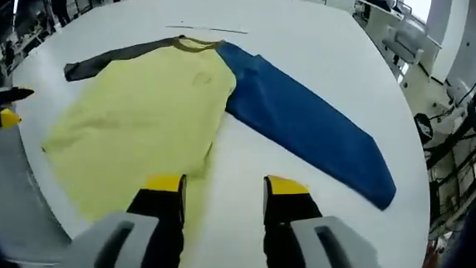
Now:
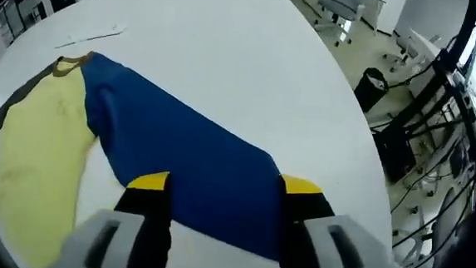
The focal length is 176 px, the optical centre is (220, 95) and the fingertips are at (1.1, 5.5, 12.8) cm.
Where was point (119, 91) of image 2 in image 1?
[265, 79]
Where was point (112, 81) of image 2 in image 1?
[258, 70]
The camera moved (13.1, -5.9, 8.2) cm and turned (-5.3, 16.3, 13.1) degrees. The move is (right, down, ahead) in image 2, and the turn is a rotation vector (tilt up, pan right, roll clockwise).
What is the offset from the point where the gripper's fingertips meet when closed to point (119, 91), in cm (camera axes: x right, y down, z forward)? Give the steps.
In image 1: (265, 79)
Lens distortion: too large to triangulate
Depth by eye ≈ 22.1 cm
Right of the camera ≈ -14.5 cm
Down from the camera ≈ -0.6 cm
From the fingertips = (right, down, depth) − fingertips = (-14.5, -0.6, 22.1) − (1.1, 5.5, 12.8) = (-15.6, -6.1, 9.3) cm
Would the fingertips close on that exact spot? no
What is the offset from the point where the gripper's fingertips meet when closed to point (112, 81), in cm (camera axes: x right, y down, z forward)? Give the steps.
In image 1: (258, 70)
Lens distortion: too large to triangulate
Depth by eye ≈ 23.3 cm
Right of the camera ≈ -16.6 cm
Down from the camera ≈ -2.0 cm
From the fingertips = (right, down, depth) − fingertips = (-16.6, -2.0, 23.3) − (1.1, 5.5, 12.8) = (-17.7, -7.5, 10.5) cm
Would the fingertips close on that exact spot? no
